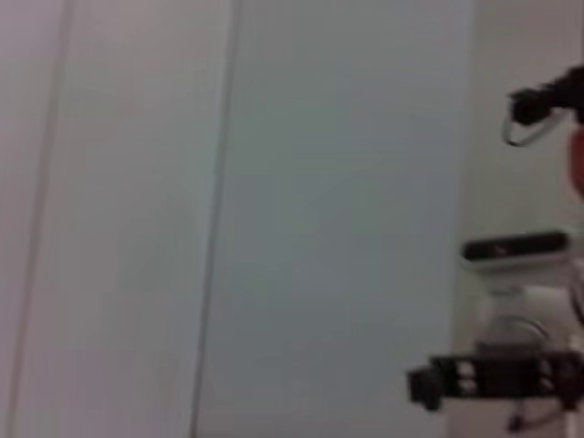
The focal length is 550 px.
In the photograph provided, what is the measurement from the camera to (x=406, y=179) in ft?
2.90

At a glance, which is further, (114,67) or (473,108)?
(473,108)

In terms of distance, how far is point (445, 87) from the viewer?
89.3cm

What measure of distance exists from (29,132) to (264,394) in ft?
1.79

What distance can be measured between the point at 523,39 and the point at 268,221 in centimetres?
132.6

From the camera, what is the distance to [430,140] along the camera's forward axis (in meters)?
0.89

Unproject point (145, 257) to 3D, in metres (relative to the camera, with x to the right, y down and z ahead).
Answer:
(-0.186, 0.048, 0.737)

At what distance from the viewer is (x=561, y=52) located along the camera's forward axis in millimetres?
1783

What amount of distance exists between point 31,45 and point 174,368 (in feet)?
1.63

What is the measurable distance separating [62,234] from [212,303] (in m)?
0.37

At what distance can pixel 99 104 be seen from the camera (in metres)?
0.63

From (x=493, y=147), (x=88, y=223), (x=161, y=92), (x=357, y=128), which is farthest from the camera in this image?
(x=493, y=147)

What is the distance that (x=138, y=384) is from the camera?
29.07 inches

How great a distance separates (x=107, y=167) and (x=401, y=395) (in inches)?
21.23

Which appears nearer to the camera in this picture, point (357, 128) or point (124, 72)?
point (124, 72)

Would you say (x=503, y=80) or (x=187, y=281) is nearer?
(x=187, y=281)

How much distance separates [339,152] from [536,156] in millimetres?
1105

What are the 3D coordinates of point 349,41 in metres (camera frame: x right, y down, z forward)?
(0.105, -0.299, 0.927)

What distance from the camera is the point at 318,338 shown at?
0.88 m

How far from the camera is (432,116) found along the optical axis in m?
0.89

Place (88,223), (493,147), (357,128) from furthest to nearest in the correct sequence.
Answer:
(493,147)
(357,128)
(88,223)

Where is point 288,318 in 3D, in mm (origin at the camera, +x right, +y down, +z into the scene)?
(5, 155, 889)

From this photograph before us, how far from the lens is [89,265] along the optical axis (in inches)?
24.59
